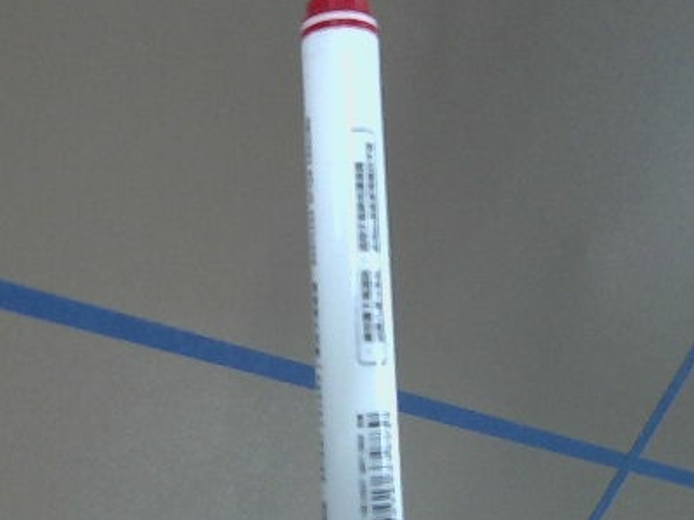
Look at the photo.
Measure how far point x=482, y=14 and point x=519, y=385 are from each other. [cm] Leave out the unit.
17.9

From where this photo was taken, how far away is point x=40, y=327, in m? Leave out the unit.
0.279

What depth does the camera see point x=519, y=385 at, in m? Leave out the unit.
0.399

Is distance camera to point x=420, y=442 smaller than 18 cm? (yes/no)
No.

